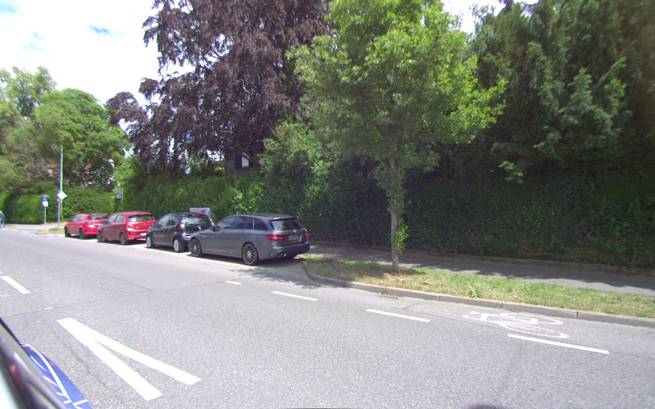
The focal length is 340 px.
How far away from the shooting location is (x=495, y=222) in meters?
9.46

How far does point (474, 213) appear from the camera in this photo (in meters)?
9.79

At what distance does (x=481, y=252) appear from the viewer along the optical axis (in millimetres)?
9610

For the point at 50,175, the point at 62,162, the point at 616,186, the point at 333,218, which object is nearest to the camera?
the point at 616,186

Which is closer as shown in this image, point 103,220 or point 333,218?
point 333,218

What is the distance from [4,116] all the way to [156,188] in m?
43.3

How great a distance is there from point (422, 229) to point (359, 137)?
12.9 feet

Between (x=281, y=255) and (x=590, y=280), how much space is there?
284 inches

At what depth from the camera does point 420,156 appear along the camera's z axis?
7.65m

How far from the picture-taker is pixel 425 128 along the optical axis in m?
7.77

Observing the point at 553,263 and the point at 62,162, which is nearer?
the point at 553,263

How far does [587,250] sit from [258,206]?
12.2m

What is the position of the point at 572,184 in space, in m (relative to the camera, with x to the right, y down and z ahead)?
(6.02, -0.44, 8.19)

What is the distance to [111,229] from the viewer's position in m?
16.1

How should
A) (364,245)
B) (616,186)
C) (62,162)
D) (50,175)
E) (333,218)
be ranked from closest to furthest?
(616,186), (364,245), (333,218), (62,162), (50,175)

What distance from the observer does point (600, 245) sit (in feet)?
25.9

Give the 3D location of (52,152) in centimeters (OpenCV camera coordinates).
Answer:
(-3172, -574, 3990)

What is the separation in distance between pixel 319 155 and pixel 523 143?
7267 millimetres

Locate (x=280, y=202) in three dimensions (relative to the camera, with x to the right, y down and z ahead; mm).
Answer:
(-1835, -10, 14833)

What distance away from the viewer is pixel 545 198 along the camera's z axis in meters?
8.66

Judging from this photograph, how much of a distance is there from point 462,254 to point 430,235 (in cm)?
107

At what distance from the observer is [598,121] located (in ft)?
23.0
